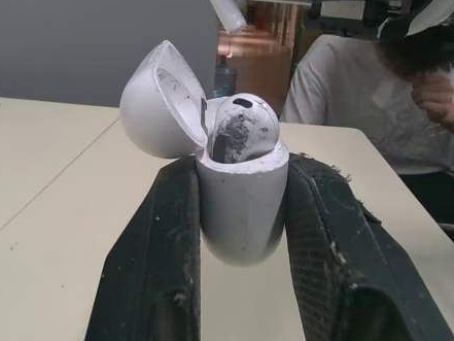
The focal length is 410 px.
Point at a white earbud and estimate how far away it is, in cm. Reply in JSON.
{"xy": [245, 135], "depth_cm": 8.3}
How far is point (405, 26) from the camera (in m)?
0.158
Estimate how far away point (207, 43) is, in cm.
80.3
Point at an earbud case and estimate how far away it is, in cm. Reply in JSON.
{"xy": [168, 116], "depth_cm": 8.5}
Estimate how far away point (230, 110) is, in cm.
8.4
